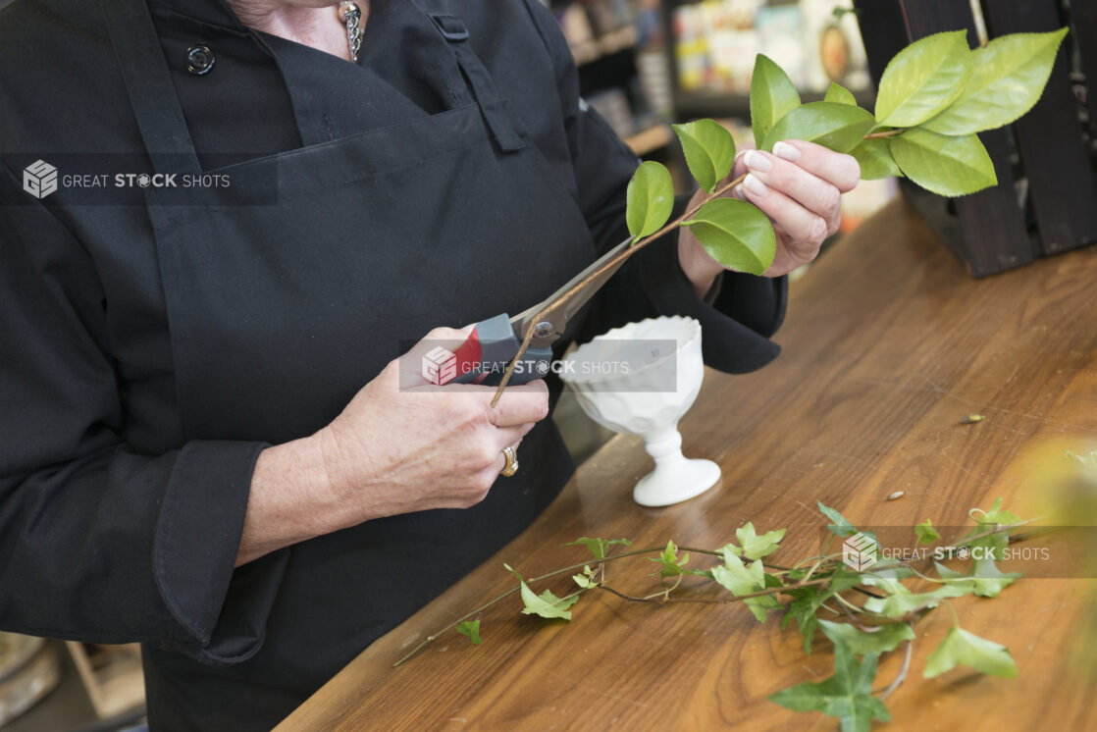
- How much length does the leafy branch at [879, 142] have? (Unit: mm)
= 380
